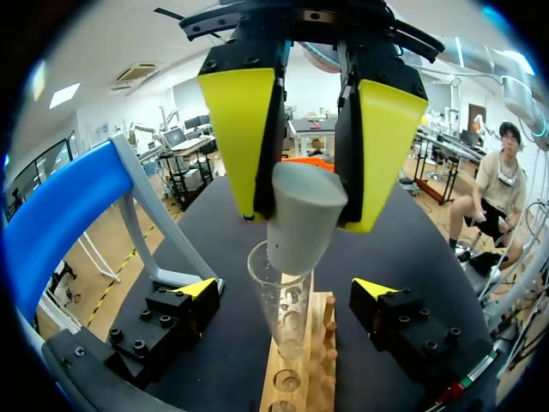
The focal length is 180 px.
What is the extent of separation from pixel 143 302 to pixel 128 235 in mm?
2283

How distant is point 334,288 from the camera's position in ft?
0.858

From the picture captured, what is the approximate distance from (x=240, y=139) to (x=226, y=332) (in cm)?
25.5

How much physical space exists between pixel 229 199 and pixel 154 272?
1.017 ft

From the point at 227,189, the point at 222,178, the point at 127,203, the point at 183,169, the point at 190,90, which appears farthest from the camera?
the point at 190,90

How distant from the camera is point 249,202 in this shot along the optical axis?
0.066m

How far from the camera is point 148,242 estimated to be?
159.3 centimetres

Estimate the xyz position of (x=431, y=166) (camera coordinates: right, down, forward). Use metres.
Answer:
(3.100, -1.007, 2.785)

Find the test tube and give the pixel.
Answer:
(279, 302)

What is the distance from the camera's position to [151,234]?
1.705 metres

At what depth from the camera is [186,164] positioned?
8.378 feet

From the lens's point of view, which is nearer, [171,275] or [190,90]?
[171,275]

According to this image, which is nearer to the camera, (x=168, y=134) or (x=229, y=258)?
(x=229, y=258)

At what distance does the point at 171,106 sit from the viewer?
172.56 inches

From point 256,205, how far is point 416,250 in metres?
0.373

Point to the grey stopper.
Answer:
(300,215)

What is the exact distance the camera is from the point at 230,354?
7.18 inches

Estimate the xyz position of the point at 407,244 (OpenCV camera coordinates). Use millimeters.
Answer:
(260, 61, 315)

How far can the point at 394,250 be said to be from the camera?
0.308 m
